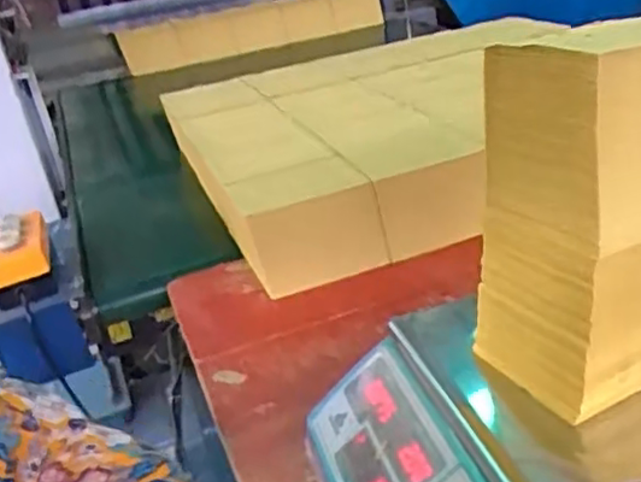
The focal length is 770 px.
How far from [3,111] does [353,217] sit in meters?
0.884

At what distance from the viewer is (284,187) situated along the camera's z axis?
941 mm

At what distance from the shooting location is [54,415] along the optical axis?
385mm

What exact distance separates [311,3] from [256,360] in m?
1.416

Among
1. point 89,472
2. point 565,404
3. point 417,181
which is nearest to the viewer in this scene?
point 89,472

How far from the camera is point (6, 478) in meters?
0.347

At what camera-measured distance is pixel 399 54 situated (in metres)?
1.473

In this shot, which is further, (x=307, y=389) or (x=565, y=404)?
(x=307, y=389)

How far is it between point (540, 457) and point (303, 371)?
35.0 cm

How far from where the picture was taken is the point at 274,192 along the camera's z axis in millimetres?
938

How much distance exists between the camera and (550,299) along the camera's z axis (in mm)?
501

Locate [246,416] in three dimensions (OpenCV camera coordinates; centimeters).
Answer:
(-6.7, 16.2, 72.9)

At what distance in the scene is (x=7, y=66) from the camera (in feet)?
4.801

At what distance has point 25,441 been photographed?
0.357 metres

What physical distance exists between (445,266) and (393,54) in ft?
2.232

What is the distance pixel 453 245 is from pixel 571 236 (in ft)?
1.620

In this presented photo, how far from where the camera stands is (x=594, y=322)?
0.468 m

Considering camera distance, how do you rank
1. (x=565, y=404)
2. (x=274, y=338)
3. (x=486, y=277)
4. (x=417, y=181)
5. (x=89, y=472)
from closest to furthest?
(x=89, y=472)
(x=565, y=404)
(x=486, y=277)
(x=274, y=338)
(x=417, y=181)

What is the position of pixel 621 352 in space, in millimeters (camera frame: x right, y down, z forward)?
(196, 73, 485)

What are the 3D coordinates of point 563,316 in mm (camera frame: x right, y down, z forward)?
(159, 49, 489)

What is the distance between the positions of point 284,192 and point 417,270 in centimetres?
18.6

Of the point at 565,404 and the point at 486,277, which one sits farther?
the point at 486,277

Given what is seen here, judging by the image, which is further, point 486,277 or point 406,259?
point 406,259
